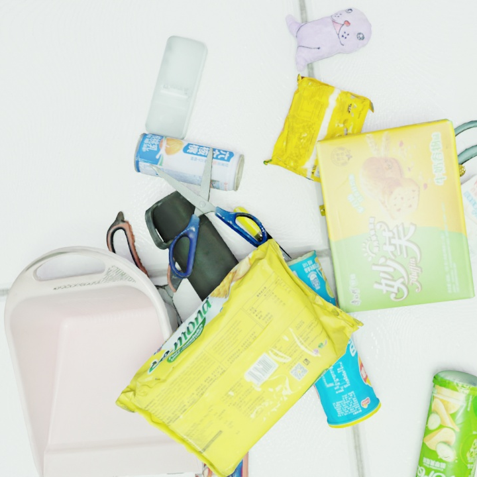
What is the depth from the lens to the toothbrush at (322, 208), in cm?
77.7
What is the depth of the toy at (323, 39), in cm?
78.9
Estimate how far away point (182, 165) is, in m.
0.760
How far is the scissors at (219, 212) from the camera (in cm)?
72.6
